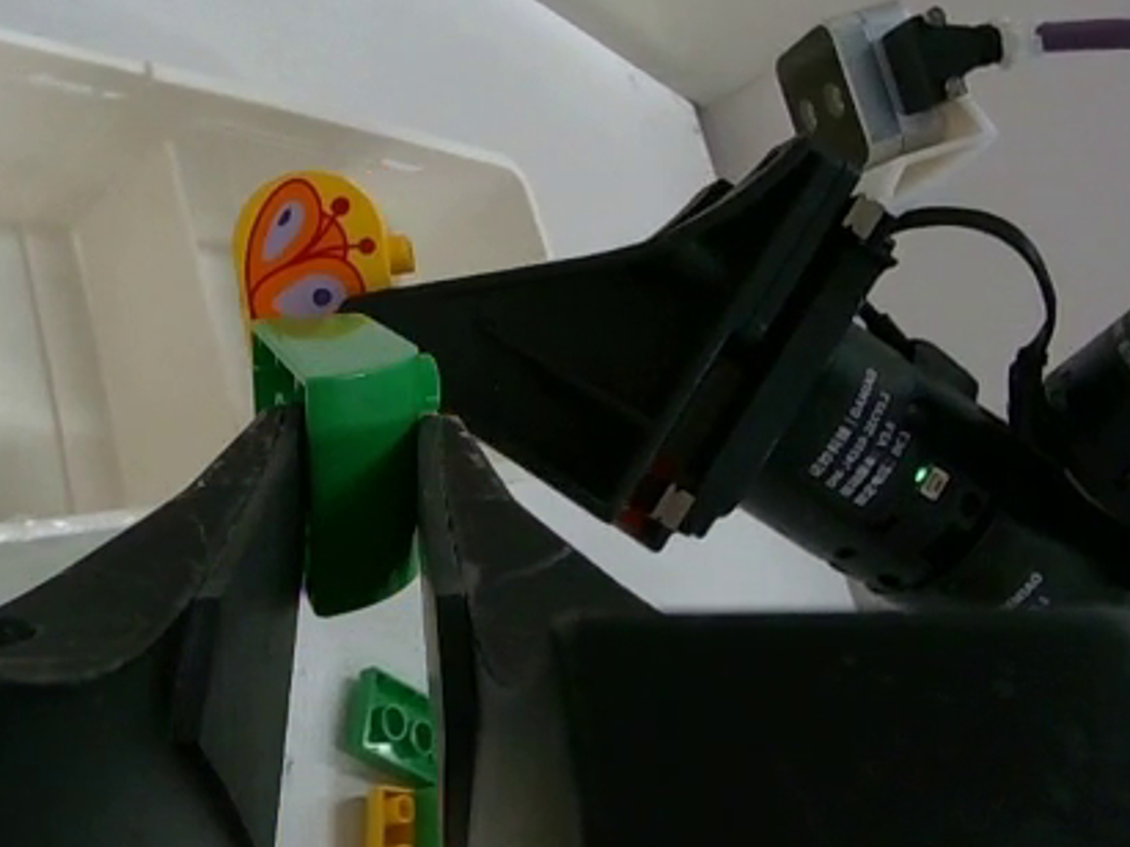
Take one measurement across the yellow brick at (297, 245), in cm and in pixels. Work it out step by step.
Physical span: about 4.1 cm
Edges: (233, 254), (399, 231)
Span in pixels = sqrt((399 - 233)^2 + (254 - 231)^2) = 168 px
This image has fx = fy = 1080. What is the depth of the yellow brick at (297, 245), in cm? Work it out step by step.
Depth = focal length * physical span / span in pixels = 1080 * 4.1 / 168 = 26.4 cm
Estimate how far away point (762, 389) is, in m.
0.242
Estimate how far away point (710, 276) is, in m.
0.248
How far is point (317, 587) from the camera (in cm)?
14.2
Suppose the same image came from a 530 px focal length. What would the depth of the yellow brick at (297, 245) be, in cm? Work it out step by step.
Depth = focal length * physical span / span in pixels = 530 * 4.1 / 168 = 12.9 cm
